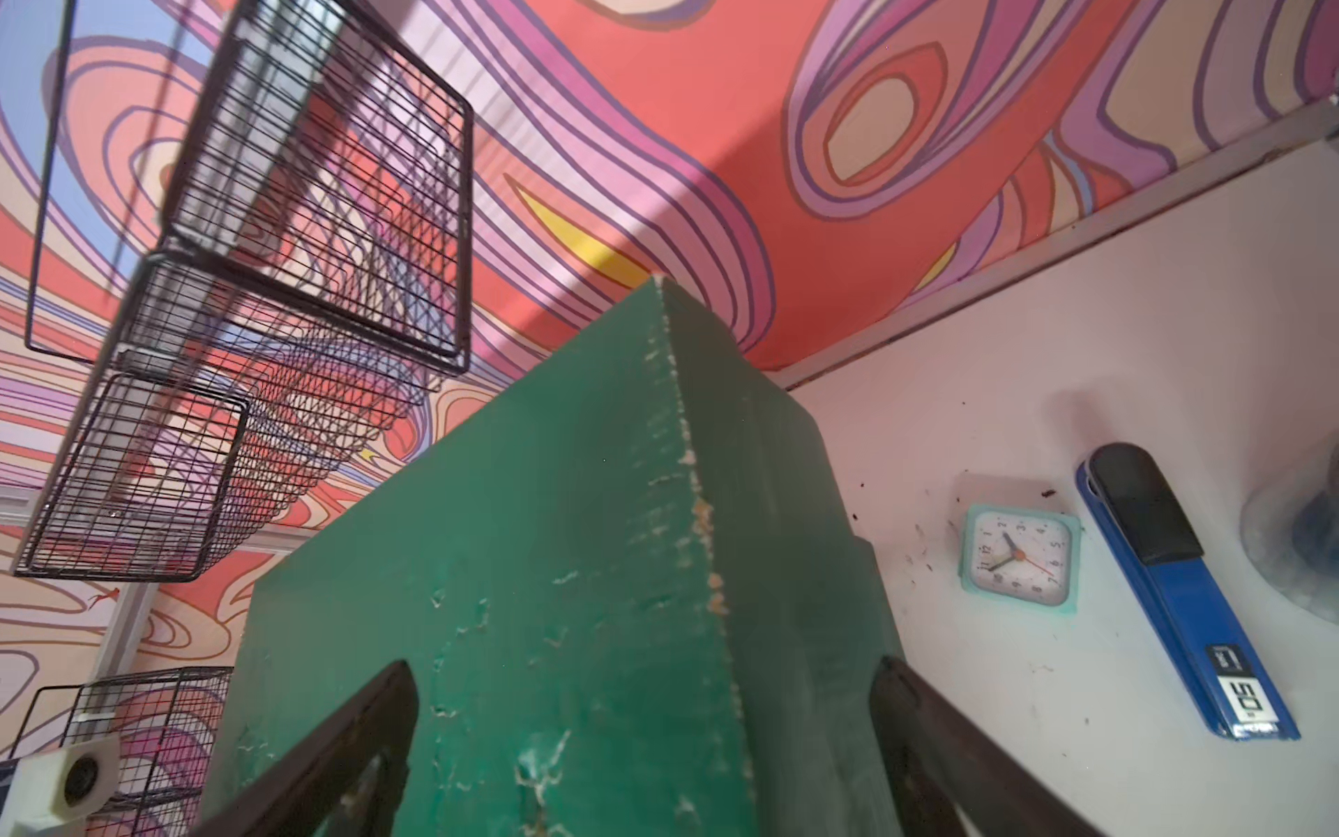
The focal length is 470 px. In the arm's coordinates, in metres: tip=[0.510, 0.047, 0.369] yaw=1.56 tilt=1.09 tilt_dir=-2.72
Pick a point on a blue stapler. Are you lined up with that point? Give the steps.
Blue stapler: at (1123, 483)
Going straight down, the gripper lands at: (952, 680)
Gap right in the picture ≈ 0.119 m
Gap up in the picture ≈ 0.095 m
Picture right, in the arm's axes = (cos(yaw), sin(yaw)) = (cos(1.56), sin(1.56)) = (0.011, 1.000)
Picture up, in the arm's axes = (-sin(yaw), cos(yaw)) = (-1.000, 0.011)
Move = gap right * picture right + gap up * picture up = 0.119 * (0.011, 1.000) + 0.095 * (-1.000, 0.011) = (-0.094, 0.120) m
Goal = tip + move = (0.510, 0.047) + (-0.094, 0.120) = (0.416, 0.167) m
Distance to move = sqrt((-0.094)^2 + 0.120^2) = 0.152 m
Lined up (within 0.02 m)? 0.152 >= 0.02, so no
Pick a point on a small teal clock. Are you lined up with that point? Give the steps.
Small teal clock: at (1020, 545)
Going straight down, the gripper lands at: (952, 680)
Gap right in the picture ≈ 0.063 m
Gap up in the picture ≈ 0.077 m
Picture right, in the arm's axes = (cos(yaw), sin(yaw)) = (cos(1.56), sin(1.56)) = (0.011, 1.000)
Picture up, in the arm's axes = (-sin(yaw), cos(yaw)) = (-1.000, 0.011)
Move = gap right * picture right + gap up * picture up = 0.063 * (0.011, 1.000) + 0.077 * (-1.000, 0.011) = (-0.076, 0.064) m
Goal = tip + move = (0.510, 0.047) + (-0.076, 0.064) = (0.434, 0.111) m
Distance to move = sqrt((-0.076)^2 + 0.064^2) = 0.099 m
Lined up (within 0.02 m)? 0.099 >= 0.02, so no
